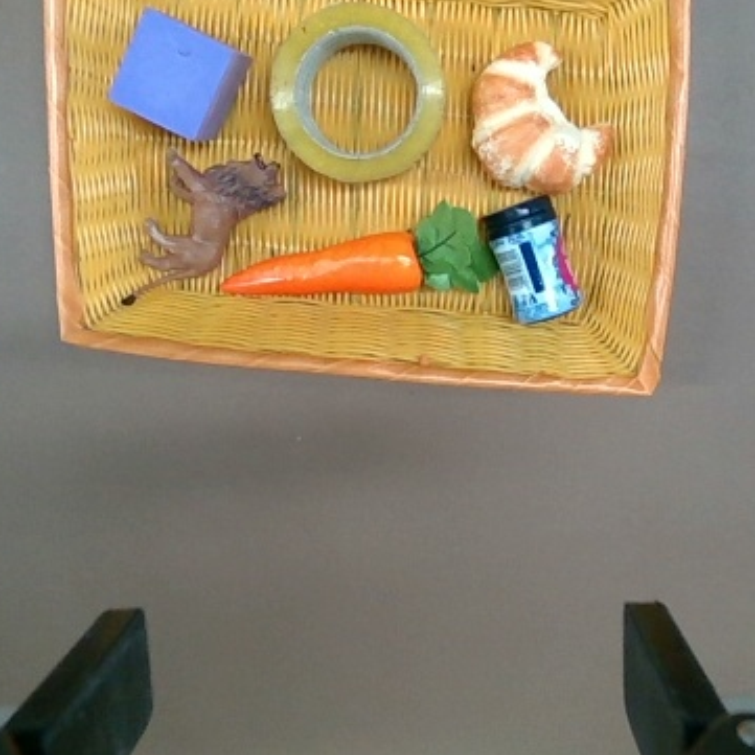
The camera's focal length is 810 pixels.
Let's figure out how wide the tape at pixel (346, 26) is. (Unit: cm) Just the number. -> 11.4
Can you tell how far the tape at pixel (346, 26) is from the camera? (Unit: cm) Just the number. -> 52.7
